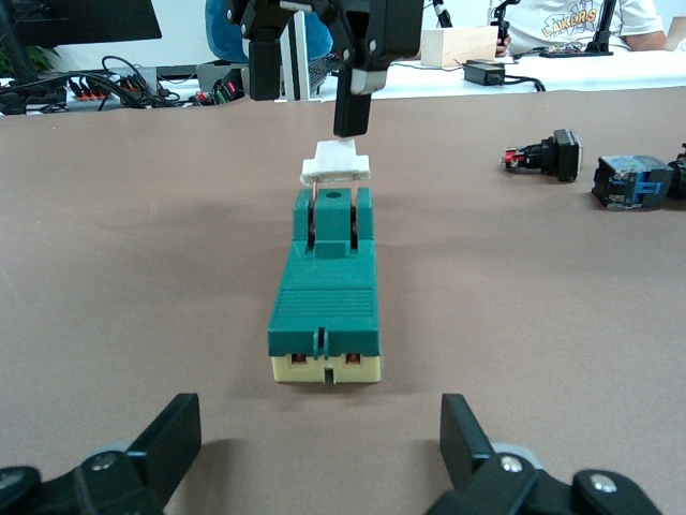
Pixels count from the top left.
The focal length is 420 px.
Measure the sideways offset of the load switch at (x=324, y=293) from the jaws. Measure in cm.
Right 0.1 centimeters
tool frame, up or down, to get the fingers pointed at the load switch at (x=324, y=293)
Up
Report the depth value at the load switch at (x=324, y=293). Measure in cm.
17.7 centimeters
